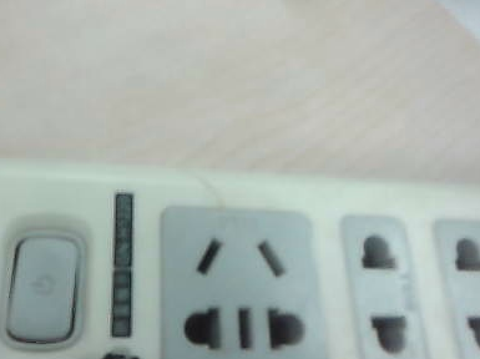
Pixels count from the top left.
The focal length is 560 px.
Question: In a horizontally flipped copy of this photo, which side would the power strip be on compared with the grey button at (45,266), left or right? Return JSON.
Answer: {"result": "left"}

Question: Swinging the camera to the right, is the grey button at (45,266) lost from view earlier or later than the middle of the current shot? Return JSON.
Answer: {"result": "earlier"}

